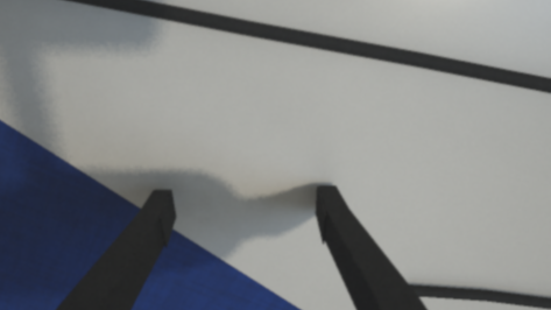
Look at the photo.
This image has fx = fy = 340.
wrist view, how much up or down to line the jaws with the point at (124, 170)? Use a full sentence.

Seen from the wrist camera, the point at (124, 170) sits off the gripper axis vertically, at 1.3 centimetres up.

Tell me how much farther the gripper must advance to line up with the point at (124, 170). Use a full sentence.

Looking down the gripper's axis, the fingertips are behind the point at (124, 170) by 0.5 centimetres.

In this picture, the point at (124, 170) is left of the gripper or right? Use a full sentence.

Compared with the jaws, the point at (124, 170) is off to the left.

